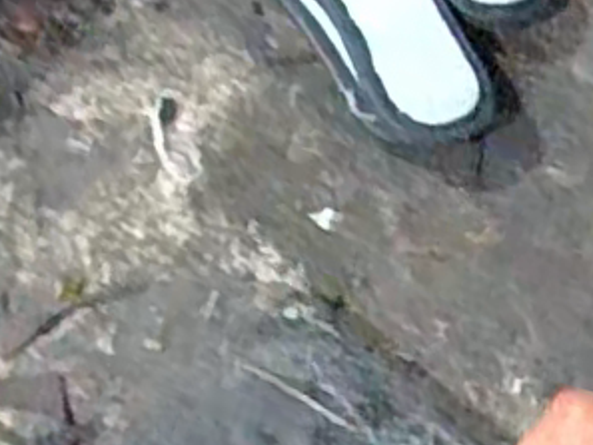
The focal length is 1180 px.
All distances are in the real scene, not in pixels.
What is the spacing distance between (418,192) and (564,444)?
0.211 meters

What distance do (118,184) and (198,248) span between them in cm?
5.8

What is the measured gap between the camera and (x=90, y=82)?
0.654m

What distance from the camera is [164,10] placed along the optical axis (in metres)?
0.678

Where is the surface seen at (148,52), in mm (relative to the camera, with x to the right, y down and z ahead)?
(-83, -95, 663)

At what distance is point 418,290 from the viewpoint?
58.6cm

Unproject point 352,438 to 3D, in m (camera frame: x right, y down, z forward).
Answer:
(0.025, 0.095, 0.530)

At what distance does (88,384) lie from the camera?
0.560 metres

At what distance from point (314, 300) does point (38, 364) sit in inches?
5.17

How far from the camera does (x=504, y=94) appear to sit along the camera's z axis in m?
0.628

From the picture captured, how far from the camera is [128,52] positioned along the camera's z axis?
66.2 centimetres

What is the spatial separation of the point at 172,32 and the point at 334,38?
9.3 centimetres

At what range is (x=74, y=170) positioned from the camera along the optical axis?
628 millimetres

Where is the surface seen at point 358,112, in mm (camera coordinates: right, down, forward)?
(33, -59, 635)

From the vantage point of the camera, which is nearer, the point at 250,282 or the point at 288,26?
the point at 250,282

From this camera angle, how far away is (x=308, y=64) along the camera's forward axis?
2.172 feet

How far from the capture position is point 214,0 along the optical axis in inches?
27.07

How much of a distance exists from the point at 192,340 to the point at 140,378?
0.098 feet

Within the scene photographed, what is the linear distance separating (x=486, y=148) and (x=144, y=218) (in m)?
0.180
